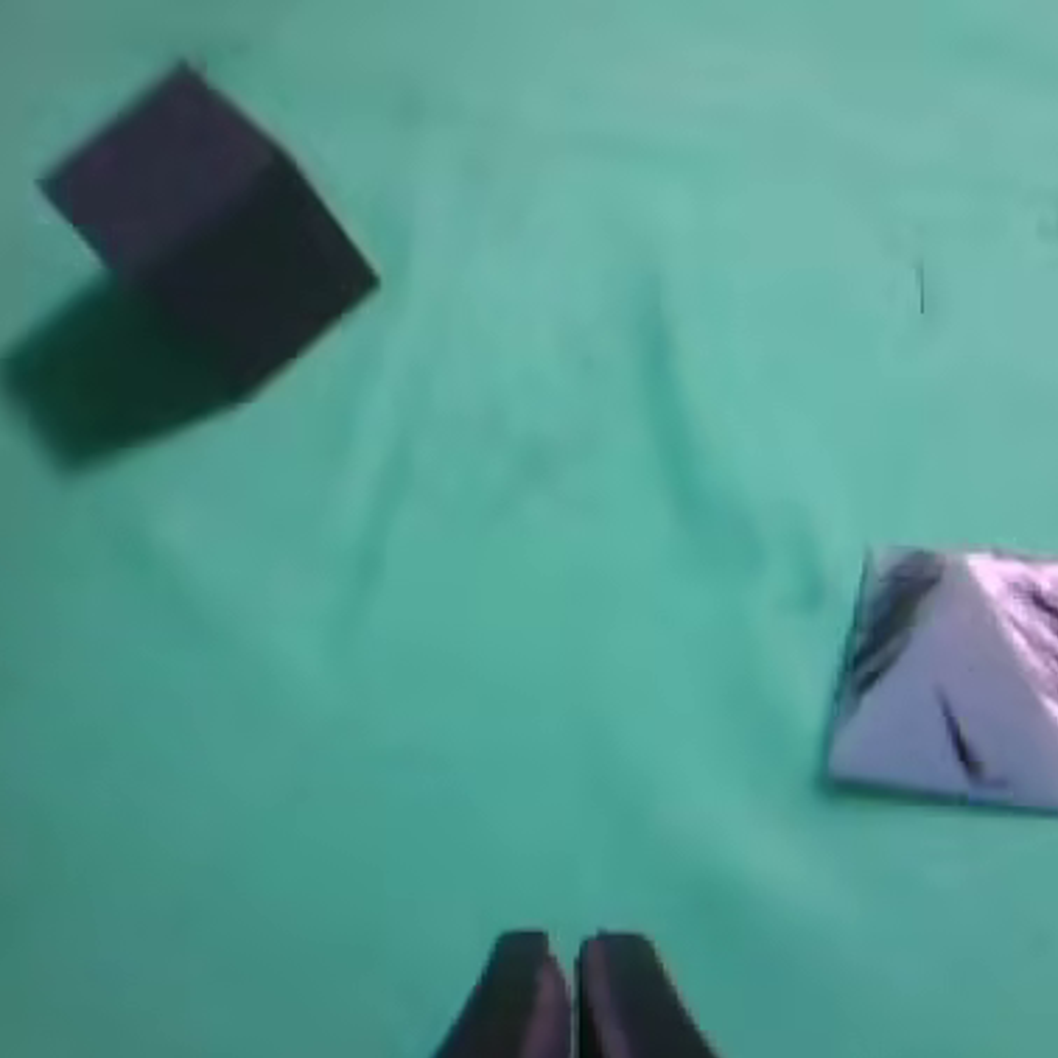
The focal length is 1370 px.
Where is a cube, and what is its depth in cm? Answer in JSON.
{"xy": [188, 202], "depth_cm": 36.2}
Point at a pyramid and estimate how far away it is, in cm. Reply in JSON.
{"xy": [986, 673], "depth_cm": 28.2}
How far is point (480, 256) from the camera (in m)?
0.415
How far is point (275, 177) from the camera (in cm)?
36.3
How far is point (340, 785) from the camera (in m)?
0.352
